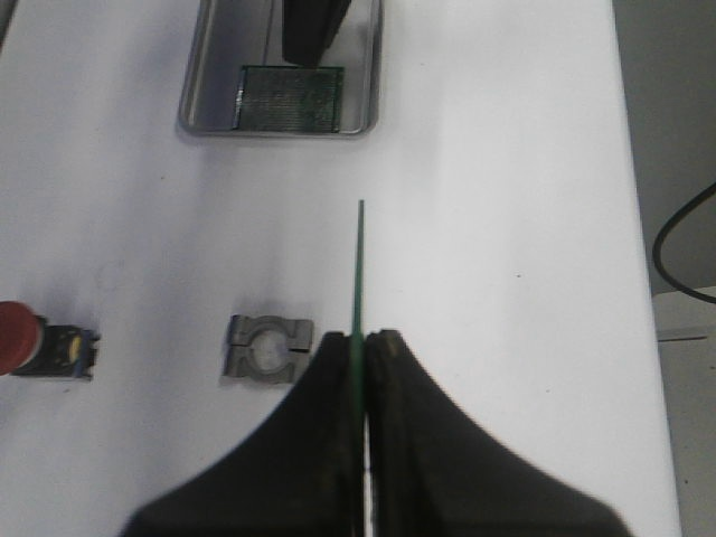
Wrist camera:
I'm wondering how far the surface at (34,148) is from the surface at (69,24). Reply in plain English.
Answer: The vector from the surface at (69,24) to the surface at (34,148) has a length of 4.4 in.
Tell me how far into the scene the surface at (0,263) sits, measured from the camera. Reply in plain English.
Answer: The distance from the camera to the surface at (0,263) is 14.6 in.
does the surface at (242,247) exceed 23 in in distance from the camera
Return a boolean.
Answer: false
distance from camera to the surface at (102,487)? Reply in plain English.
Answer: The surface at (102,487) sits 12.7 in from the camera.
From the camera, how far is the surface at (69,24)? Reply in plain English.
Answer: The surface at (69,24) sits 17.2 in from the camera.
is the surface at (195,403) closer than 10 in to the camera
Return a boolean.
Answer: false
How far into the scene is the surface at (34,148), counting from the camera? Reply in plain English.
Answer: The camera depth at the surface at (34,148) is 15.7 in.
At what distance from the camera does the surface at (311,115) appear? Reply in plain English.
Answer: The estimated depth of the surface at (311,115) from the camera is 15.7 in.
